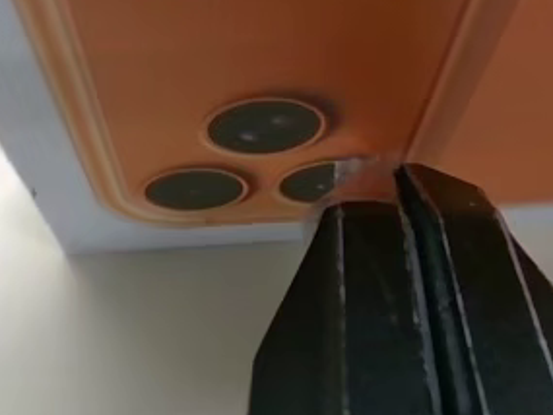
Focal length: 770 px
In terms of distance from the camera, does point 354,125 exceed point 511,359?
Yes

Which sits in front relative to the camera, point 51,342 or point 8,8?
Point 8,8

Give me the range from the camera to point 385,39.
78 mm

Check whether the distance from the camera to point 332,53 is below 200 mm.
Yes

Quick one: depth of point 377,41?
78 mm

Calculate the distance from point 354,125 to point 385,39.
17 mm

